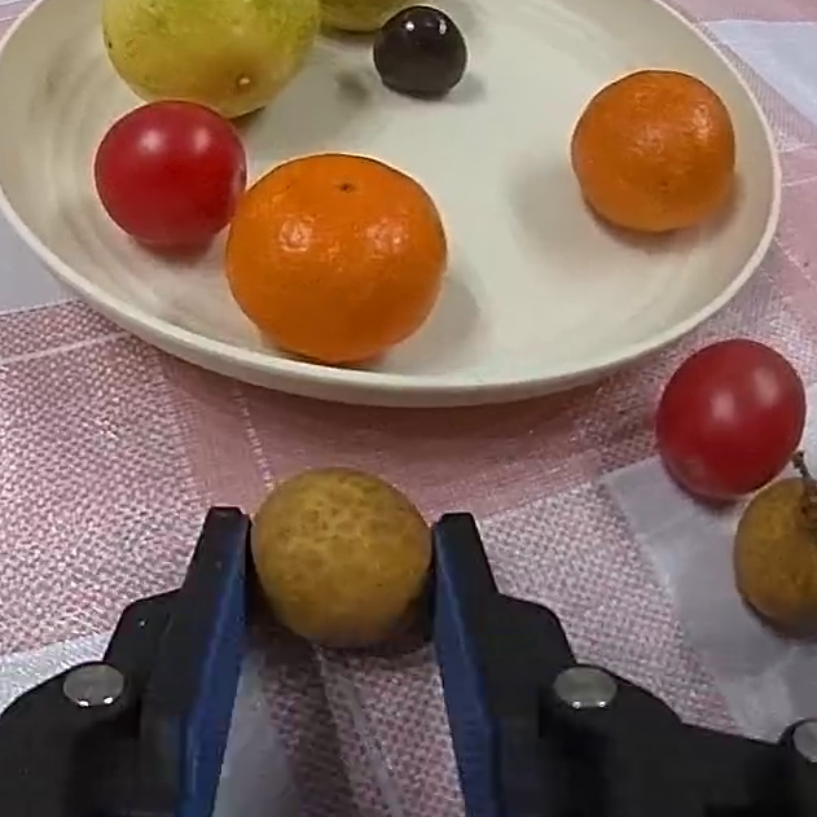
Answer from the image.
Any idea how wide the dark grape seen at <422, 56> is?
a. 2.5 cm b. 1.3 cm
a. 2.5 cm
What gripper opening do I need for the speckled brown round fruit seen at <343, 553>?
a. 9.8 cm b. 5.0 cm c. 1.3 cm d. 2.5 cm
d. 2.5 cm
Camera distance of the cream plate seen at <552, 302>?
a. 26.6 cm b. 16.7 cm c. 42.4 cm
b. 16.7 cm
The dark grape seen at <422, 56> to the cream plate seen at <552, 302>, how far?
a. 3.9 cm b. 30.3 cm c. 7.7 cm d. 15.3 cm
c. 7.7 cm
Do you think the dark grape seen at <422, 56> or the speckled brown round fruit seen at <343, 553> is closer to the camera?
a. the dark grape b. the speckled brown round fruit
b. the speckled brown round fruit
